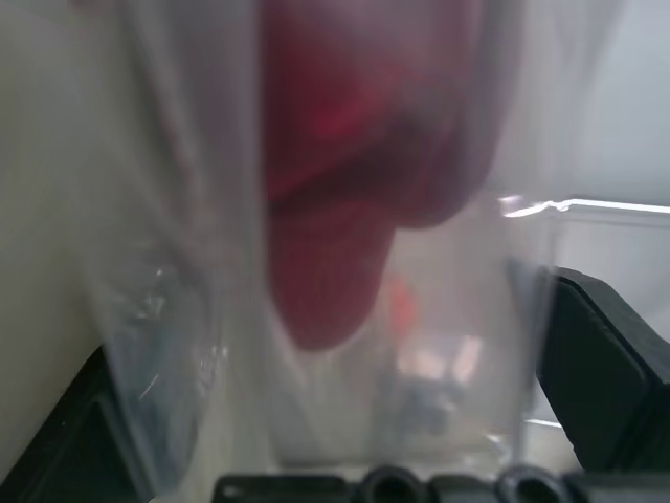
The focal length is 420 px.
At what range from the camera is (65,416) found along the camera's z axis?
61 mm

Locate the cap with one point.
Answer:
(335, 252)

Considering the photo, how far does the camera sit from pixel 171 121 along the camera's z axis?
9.7 cm

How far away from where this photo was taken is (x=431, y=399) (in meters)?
0.11

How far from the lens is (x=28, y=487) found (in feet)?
0.21

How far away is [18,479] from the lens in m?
0.06

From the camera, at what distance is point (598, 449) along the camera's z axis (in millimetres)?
67

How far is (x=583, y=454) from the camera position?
2.48 inches

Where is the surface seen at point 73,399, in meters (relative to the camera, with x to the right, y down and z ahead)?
(-0.042, 0.023, 0.064)

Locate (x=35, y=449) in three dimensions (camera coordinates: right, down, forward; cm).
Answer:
(-4.6, 3.0, 6.2)

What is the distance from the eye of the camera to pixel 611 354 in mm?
69
